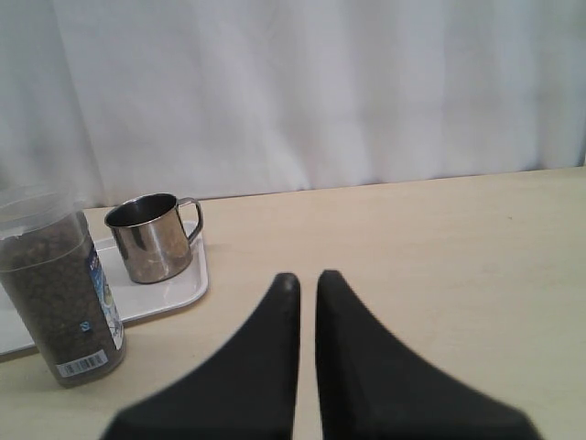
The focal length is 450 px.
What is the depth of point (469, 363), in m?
0.383
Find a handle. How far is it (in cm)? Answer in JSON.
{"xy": [188, 201], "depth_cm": 62.8}
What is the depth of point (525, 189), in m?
0.678
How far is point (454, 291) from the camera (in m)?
0.474
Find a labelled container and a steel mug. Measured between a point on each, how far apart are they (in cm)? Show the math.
Labelled container: pixel (51, 275), depth ≈ 37.0 cm
Steel mug: pixel (153, 243), depth ≈ 53.6 cm
Offset in the image plane ≈ 3.3 cm
Depth offset = 53.6 - 37.0 = 16.6 cm
Distance = sqrt(offset in the image plane^2 + depth offset^2) = sqrt(3.3^2 + 16.6^2) = 16.9 cm
